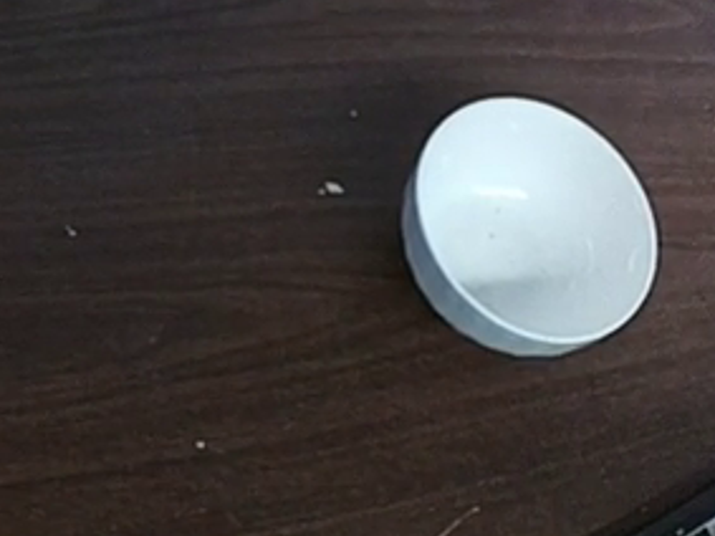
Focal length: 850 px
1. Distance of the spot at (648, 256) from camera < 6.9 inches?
No
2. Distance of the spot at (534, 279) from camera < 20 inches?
Yes
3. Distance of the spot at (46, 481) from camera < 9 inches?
No
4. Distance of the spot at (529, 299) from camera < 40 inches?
Yes
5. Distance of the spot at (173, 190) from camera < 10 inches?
No
